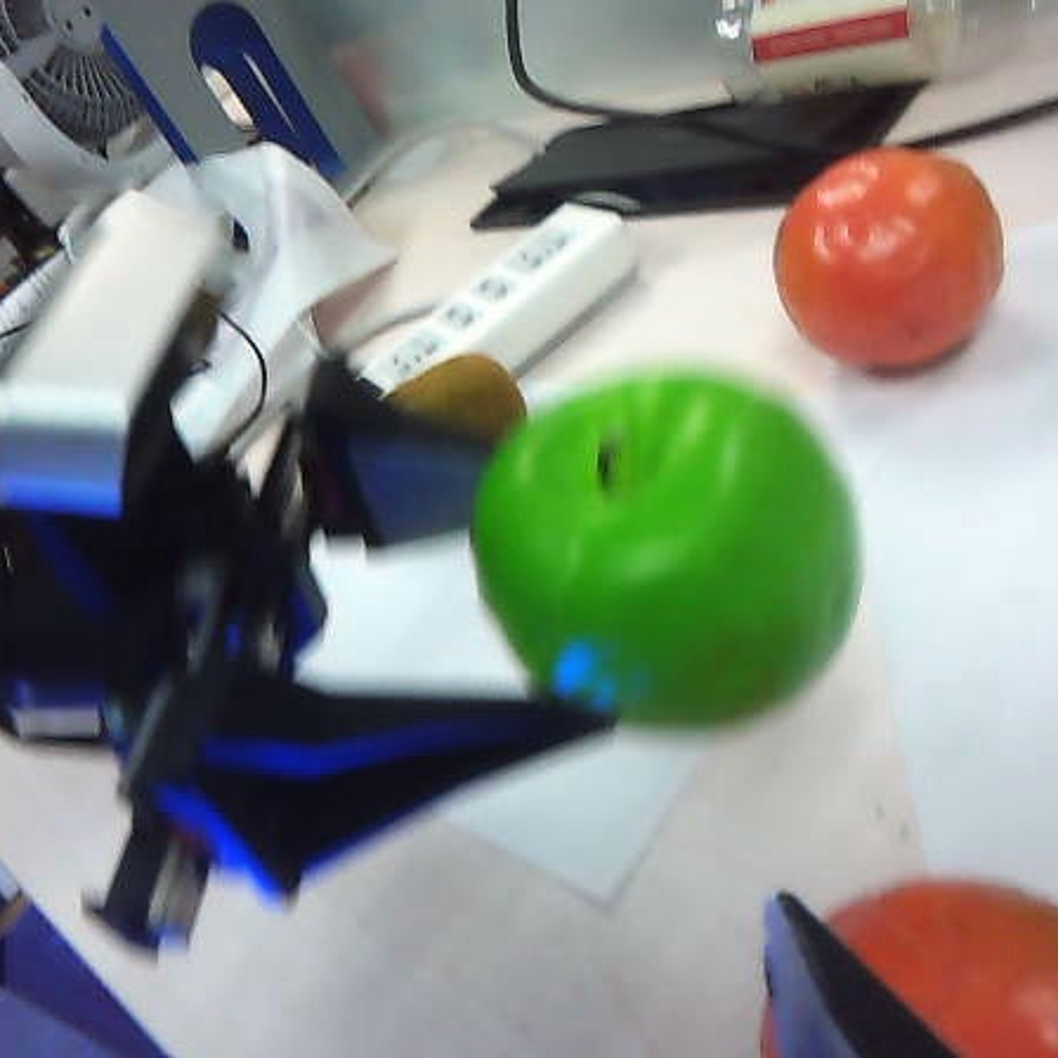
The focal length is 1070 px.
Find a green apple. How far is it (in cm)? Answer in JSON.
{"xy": [664, 525], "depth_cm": 19.9}
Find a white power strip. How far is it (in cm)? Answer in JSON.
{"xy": [577, 256], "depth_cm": 53.0}
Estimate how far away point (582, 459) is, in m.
0.216
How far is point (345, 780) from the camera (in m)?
0.231
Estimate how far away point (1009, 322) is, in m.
0.393
